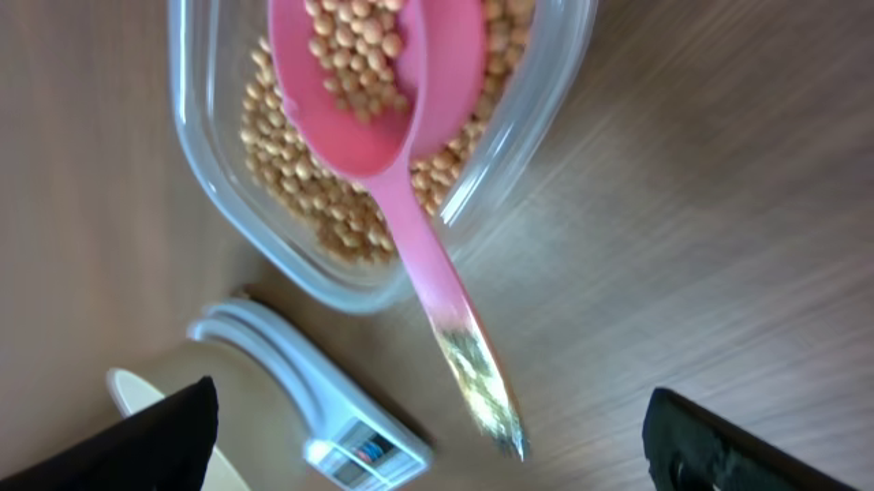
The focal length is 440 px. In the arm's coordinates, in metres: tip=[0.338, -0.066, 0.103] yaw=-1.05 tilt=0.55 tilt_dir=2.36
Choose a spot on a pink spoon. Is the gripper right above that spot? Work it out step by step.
Pink spoon: at (365, 150)
Where the gripper would land: (579, 199)
Error right in the image: about -0.060 m
Error up in the image: about 0.029 m
Image right, in the arm's axes = (cos(yaw), sin(yaw)) = (cos(-1.05), sin(-1.05)) = (0.498, -0.867)
Image up, in the arm's axes = (-sin(yaw), cos(yaw)) = (0.867, 0.498)
Move = error right * image right + error up * image up = -0.060 * (0.498, -0.867) + 0.029 * (0.867, 0.498) = (-0.005, 0.066) m
New position = tip + move = (0.338, -0.066) + (-0.005, 0.066) = (0.333, 0.000) m
Distance to move = sqrt((-0.005)^2 + 0.066^2) = 0.066 m
Lined up (within 0.02 m)? 0.066 >= 0.02, so no
